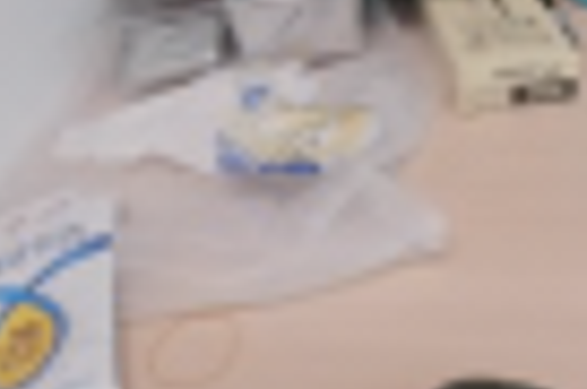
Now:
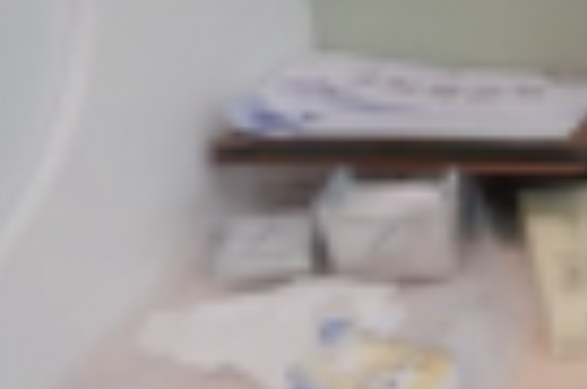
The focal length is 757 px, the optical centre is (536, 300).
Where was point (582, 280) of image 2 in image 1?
[486, 42]
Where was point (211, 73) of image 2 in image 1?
out of view
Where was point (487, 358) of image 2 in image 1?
[402, 114]
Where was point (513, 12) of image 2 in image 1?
out of view
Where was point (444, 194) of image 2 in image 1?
out of view
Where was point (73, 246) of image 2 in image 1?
out of view
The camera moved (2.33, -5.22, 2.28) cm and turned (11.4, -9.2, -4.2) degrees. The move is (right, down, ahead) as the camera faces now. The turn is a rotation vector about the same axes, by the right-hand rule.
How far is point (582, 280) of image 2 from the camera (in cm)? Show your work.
In image 1: (486, 42)
Lens distortion: too large to triangulate
Depth by eye ≈ 42.9 cm
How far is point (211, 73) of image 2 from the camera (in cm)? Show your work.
In image 1: out of view, so can't triangulate
Depth by eye ≈ 51.6 cm
